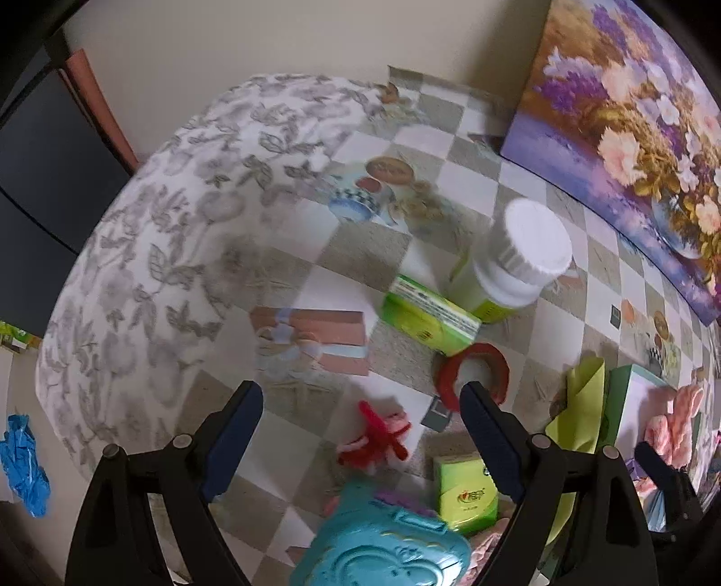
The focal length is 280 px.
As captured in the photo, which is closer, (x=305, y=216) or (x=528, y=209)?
(x=528, y=209)

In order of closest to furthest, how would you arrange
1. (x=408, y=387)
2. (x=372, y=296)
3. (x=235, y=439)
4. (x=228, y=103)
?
(x=235, y=439) < (x=408, y=387) < (x=372, y=296) < (x=228, y=103)

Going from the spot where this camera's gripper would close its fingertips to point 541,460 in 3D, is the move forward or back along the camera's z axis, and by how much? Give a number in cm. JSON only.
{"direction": "back", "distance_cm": 7.1}

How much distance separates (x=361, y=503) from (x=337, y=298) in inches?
5.90

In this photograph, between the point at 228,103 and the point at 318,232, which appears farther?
the point at 228,103

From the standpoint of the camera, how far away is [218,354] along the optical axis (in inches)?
8.00

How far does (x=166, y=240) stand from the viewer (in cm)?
24.0

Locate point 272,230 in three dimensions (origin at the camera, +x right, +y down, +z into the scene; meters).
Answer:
(-0.080, -0.074, 0.240)

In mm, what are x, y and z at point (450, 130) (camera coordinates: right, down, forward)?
(120, -235, 293)

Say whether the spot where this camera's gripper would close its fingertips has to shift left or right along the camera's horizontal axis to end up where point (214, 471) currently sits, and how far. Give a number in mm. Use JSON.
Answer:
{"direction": "left", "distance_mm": 43}

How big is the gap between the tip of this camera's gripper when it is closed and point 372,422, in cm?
5.4

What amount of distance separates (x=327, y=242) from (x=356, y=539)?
0.217 meters

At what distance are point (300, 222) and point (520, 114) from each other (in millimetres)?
284

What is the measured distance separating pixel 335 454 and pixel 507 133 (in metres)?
0.381

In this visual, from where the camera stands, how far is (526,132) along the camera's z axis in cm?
23.4

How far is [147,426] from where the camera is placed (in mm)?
180

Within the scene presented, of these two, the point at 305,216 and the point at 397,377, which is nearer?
the point at 397,377

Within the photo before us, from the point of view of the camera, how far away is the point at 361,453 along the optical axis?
159 millimetres

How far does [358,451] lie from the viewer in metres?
0.160

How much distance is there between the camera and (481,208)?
24.9cm

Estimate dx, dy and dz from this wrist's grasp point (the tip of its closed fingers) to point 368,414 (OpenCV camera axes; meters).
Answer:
(0.006, 0.033, 0.040)

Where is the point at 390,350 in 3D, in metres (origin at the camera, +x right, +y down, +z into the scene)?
(0.024, 0.030, 0.206)

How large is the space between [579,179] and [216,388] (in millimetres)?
457

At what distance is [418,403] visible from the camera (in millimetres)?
192

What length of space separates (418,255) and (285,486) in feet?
0.711

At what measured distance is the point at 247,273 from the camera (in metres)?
0.225

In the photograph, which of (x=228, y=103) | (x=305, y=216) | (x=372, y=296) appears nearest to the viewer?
(x=372, y=296)
